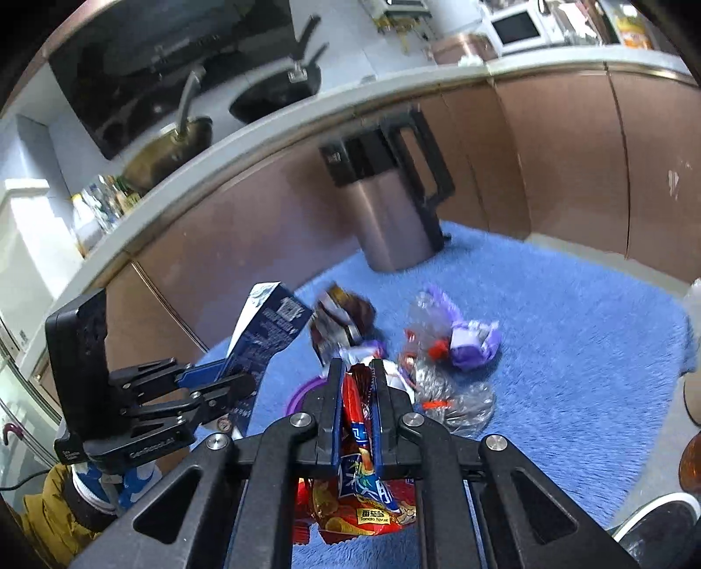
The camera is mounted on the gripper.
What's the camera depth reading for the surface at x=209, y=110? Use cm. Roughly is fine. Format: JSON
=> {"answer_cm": 73}
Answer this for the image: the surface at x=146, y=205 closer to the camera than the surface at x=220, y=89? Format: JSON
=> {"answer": true}
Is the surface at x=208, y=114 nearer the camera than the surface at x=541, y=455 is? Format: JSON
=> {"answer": false}
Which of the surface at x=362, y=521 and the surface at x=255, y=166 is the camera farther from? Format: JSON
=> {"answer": "surface at x=255, y=166"}
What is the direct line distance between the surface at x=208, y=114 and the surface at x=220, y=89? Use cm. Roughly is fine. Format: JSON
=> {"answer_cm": 11}
